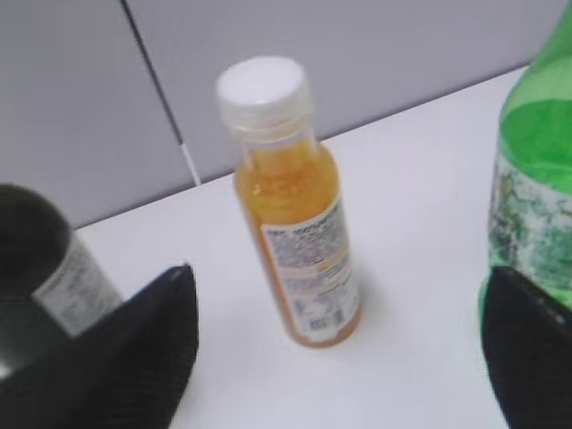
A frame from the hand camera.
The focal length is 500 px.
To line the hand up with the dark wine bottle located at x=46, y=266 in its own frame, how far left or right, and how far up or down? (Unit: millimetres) Move 118 mm to the left and 37 mm down.
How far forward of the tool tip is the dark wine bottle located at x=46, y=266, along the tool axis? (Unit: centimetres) 7.8 cm.
